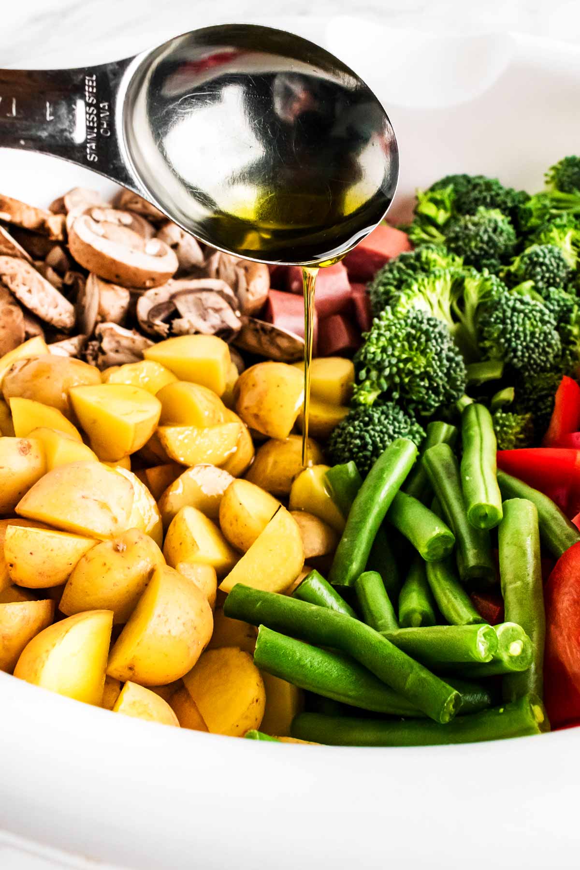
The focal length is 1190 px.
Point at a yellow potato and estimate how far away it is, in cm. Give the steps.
Pixel: (163, 631)
Endpoints: (133, 680), (192, 583)
Span in the image = √((192 − 133)² + (680 − 583)²) = 114 px
True span ≈ 2.9 cm
Depth = focal length × true span ÷ span in the image = 1190 × 2.9 ÷ 114 = 30.3 cm
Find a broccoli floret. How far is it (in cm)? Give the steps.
Pixel: (410, 363)
Endpoints: (361, 347), (464, 380)
Span in the image = √((464 − 361)² + (380 − 347)²) = 108 px
True span ≈ 3.6 cm
Depth = focal length × true span ÷ span in the image = 1190 × 3.6 ÷ 108 = 39.7 cm
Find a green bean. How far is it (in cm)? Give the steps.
Pixel: (424, 730)
Endpoints: (292, 735), (548, 721)
Span in the image = √((548 − 292)² + (735 − 721)²) = 256 px
True span ≈ 6.2 cm
Depth = focal length × true span ÷ span in the image = 1190 × 6.2 ÷ 256 = 28.8 cm
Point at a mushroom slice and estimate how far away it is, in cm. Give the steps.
Pixel: (121, 253)
Endpoints: (69, 234), (173, 273)
Span in the image = √((173 − 69)² + (273 − 234)²) = 111 px
True span ≈ 3.8 cm
Depth = focal length × true span ÷ span in the image = 1190 × 3.8 ÷ 111 = 40.7 cm
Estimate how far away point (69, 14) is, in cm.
52.8
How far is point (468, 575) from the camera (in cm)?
32.8
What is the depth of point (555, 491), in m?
0.357
